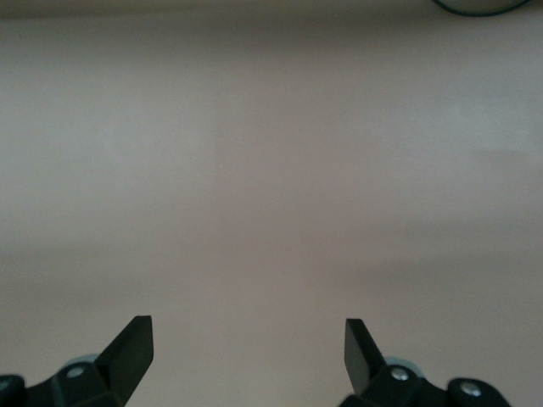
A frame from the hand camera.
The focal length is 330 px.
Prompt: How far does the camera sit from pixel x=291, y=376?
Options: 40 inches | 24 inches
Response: 24 inches

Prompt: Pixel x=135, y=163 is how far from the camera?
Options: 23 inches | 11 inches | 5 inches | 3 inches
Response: 23 inches

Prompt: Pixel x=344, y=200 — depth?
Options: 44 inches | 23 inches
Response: 23 inches

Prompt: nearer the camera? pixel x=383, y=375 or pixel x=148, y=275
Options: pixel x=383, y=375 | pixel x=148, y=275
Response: pixel x=383, y=375

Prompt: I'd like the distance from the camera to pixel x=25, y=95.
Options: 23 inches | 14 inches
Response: 23 inches

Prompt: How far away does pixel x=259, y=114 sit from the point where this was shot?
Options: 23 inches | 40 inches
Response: 23 inches

